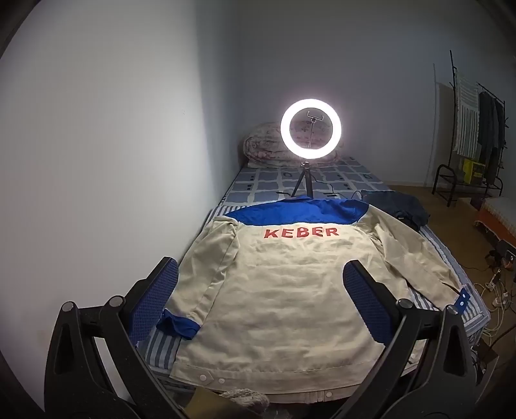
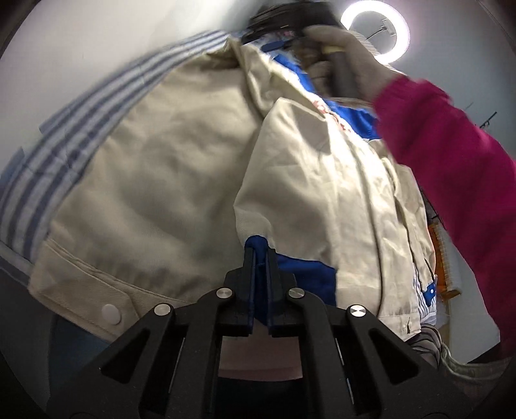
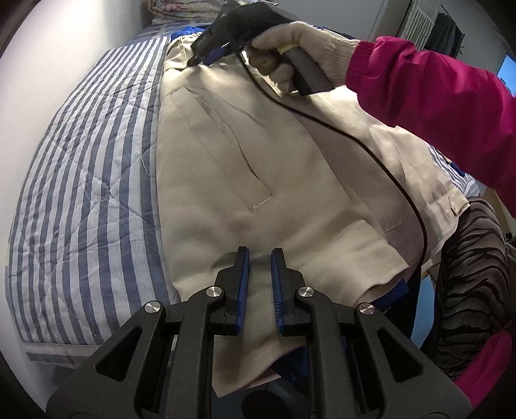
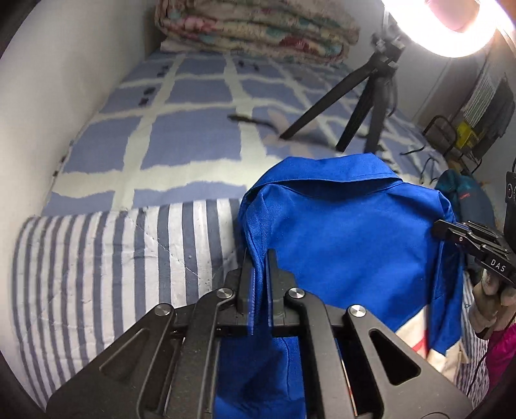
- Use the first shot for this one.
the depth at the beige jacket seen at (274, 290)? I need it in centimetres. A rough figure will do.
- 48 cm
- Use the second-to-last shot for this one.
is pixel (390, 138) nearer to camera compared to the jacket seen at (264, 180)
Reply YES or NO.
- NO
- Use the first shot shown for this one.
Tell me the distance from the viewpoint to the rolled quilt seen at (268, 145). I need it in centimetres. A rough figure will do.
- 140 cm
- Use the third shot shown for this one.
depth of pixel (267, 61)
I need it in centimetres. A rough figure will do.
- 19 cm
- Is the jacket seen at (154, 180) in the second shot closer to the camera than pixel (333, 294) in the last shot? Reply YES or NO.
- NO
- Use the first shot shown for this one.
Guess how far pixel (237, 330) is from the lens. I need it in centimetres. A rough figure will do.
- 38 cm
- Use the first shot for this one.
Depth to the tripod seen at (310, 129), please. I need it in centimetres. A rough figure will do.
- 80 cm
